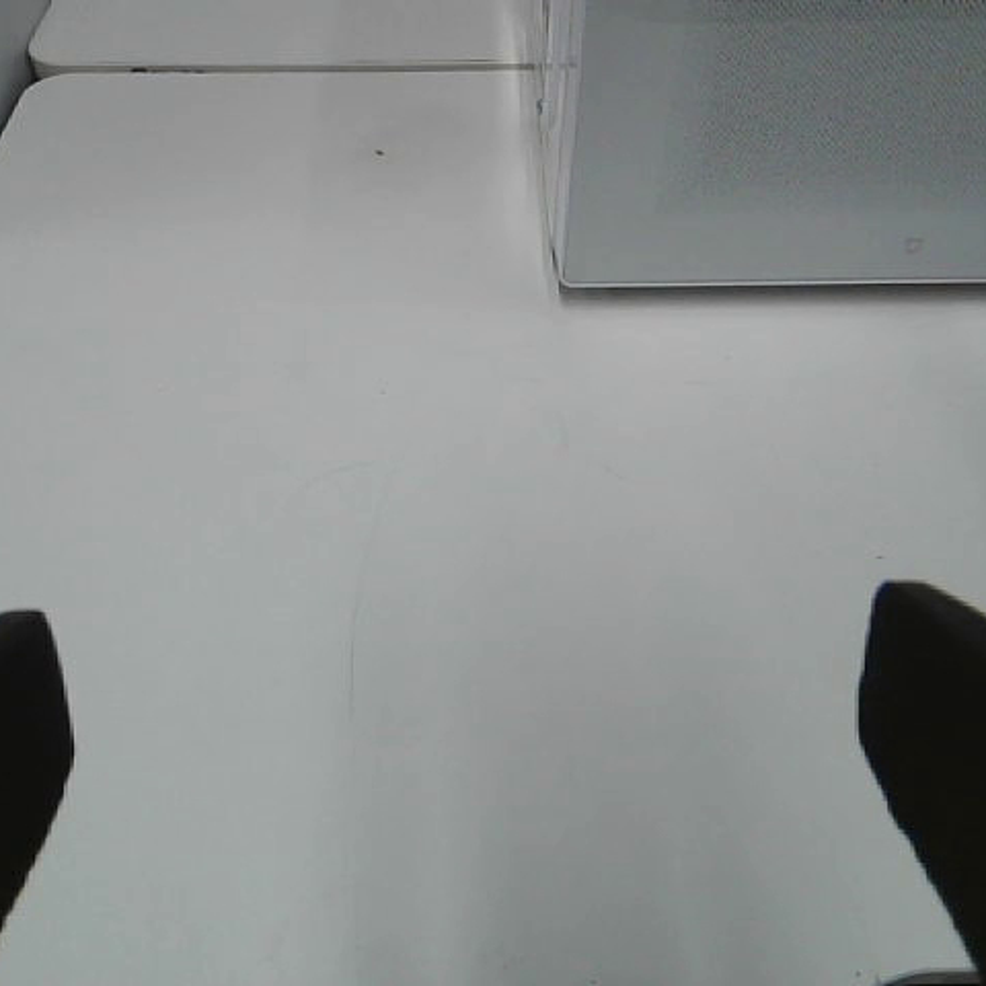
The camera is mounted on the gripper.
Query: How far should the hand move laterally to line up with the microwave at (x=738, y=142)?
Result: 0.131 m to the right
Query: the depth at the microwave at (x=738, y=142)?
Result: 0.471 m
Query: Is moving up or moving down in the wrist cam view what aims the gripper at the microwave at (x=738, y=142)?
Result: up
